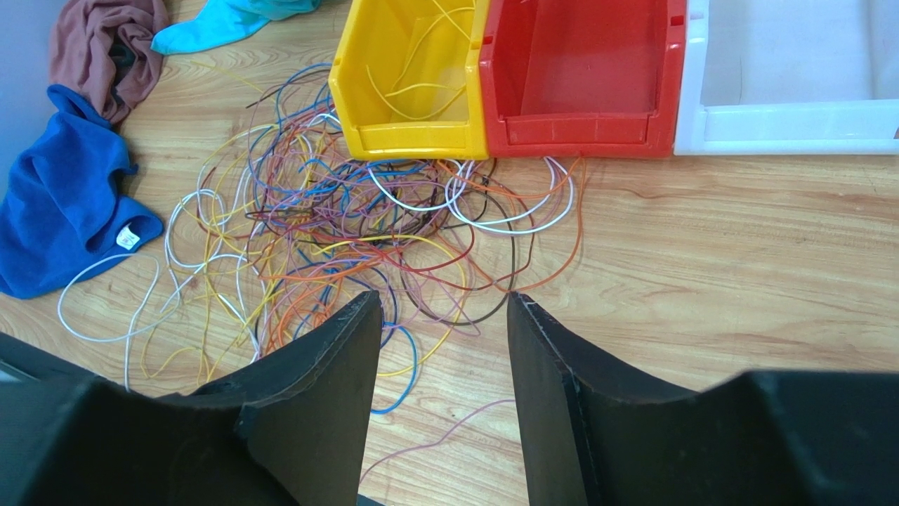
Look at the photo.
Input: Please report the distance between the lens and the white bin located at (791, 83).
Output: about 29.4 centimetres
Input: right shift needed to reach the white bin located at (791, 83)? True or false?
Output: true
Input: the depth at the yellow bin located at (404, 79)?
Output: about 42.2 centimetres
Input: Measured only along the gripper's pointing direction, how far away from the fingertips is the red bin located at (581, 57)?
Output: about 26.6 centimetres
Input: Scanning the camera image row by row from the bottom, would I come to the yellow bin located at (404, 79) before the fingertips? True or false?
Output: false
